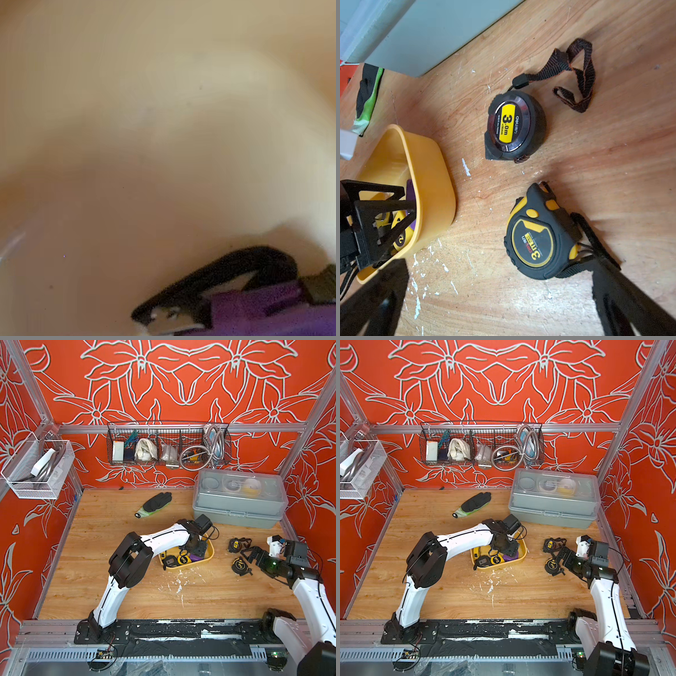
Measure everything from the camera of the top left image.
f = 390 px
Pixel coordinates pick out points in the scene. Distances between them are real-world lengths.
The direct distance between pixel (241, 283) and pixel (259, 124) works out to 4.3 centimeters.
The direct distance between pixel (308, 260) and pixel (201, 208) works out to 3.4 centimeters.
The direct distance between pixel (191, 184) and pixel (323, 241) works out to 4.1 centimeters.
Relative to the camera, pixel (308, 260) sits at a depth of 10.6 centimeters.
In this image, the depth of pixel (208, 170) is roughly 11.0 centimeters.
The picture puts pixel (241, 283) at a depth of 10.9 centimeters.
